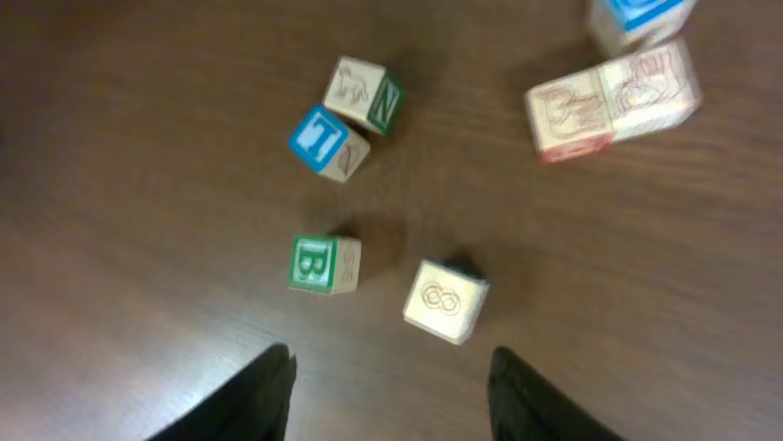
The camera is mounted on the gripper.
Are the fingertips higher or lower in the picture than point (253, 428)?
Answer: Higher
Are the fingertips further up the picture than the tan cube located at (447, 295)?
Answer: No
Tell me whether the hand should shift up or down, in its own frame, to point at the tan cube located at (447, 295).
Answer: Down
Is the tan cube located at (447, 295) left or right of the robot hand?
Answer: Right
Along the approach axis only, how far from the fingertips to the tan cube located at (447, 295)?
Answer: 8.7 centimetres
